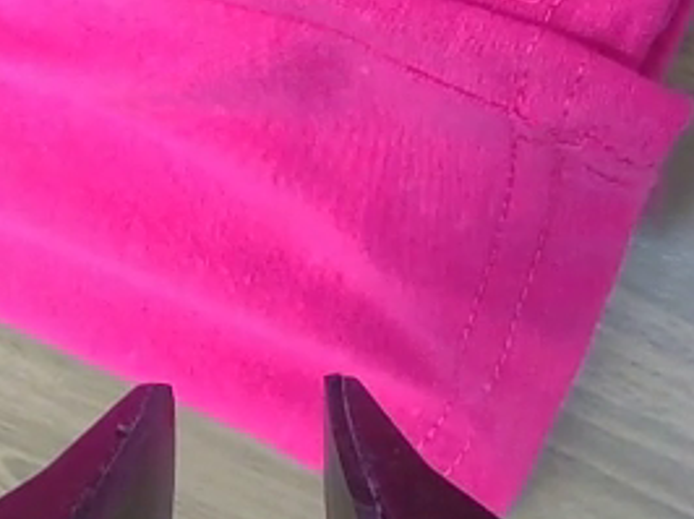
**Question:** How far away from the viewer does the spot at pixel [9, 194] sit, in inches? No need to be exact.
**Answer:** Around 7 inches.

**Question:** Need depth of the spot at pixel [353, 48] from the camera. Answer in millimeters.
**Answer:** Around 150 millimeters.

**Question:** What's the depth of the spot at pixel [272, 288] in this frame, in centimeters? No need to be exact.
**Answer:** Around 18 centimeters.

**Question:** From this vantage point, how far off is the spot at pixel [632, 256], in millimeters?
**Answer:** Around 167 millimeters.

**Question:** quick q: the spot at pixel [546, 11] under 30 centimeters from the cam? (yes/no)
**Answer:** Yes.

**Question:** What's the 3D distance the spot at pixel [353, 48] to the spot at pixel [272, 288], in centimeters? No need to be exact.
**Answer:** Around 5 centimeters.

